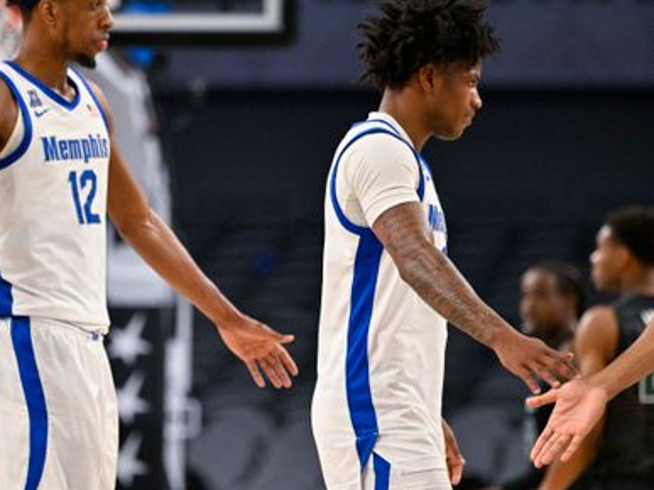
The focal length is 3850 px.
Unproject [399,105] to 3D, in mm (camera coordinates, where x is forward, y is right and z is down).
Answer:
(11073, 209, -401)

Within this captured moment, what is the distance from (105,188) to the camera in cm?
1134

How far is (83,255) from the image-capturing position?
36.1ft

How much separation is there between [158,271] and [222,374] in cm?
2887

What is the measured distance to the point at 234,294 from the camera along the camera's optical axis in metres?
41.5

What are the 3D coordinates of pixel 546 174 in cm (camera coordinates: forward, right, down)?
(4377, 249, -80)

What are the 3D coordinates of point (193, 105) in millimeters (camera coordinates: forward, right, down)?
(39039, -1353, -1413)

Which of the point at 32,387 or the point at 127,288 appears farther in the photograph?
the point at 127,288

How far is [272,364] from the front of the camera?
11.8 metres

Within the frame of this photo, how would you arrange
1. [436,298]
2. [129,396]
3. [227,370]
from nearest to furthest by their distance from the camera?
[436,298], [129,396], [227,370]

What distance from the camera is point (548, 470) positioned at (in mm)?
16128

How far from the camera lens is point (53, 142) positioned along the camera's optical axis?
35.8 feet

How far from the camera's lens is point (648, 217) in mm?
15366

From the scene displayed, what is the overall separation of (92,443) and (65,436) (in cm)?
13

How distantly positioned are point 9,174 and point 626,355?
1.81 metres

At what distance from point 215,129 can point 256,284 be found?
315 centimetres

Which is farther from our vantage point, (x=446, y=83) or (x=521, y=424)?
(x=521, y=424)

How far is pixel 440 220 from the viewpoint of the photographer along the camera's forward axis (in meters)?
10.9

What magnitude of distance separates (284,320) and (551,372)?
3030cm

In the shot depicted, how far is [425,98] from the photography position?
11.1 m

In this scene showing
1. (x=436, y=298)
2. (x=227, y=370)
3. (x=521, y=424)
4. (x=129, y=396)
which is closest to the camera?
(x=436, y=298)

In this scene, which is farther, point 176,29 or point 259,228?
point 259,228

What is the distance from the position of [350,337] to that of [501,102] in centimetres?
3291
